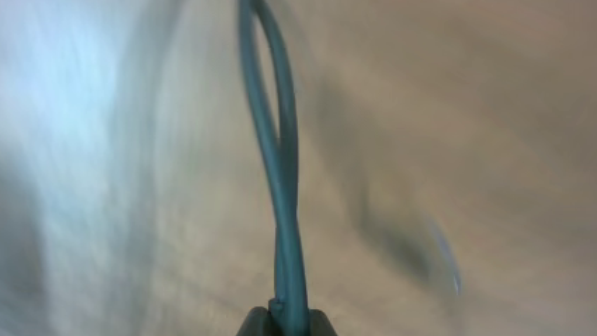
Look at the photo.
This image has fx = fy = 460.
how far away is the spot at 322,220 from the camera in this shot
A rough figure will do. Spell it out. twenty-five centimetres
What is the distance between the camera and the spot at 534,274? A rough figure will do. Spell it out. twenty-five centimetres
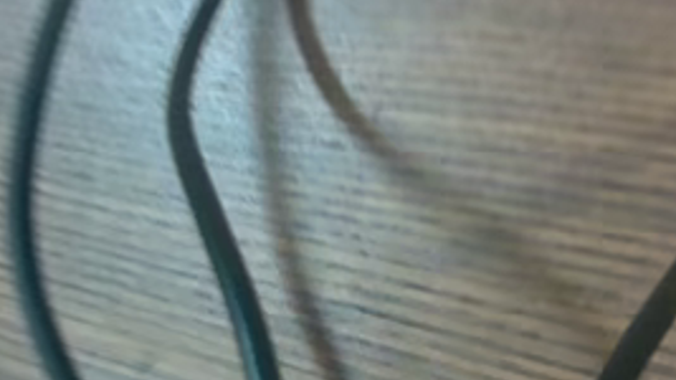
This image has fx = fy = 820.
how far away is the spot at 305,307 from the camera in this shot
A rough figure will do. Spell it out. fourteen centimetres
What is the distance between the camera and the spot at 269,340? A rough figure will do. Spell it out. fourteen centimetres
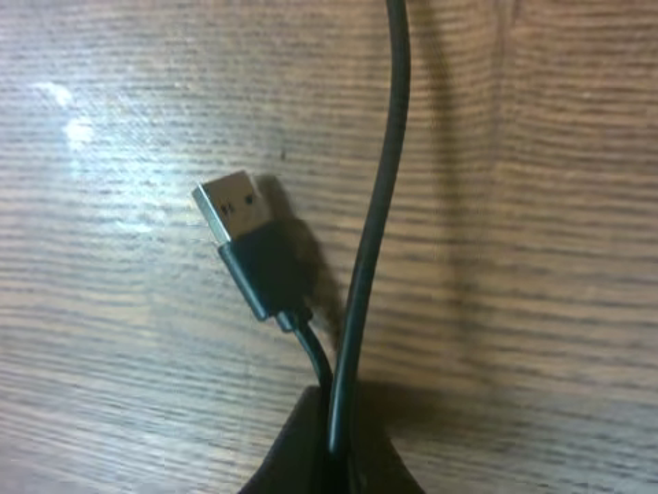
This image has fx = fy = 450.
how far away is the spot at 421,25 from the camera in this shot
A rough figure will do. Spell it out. nine centimetres
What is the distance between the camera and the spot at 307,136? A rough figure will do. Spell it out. ten centimetres
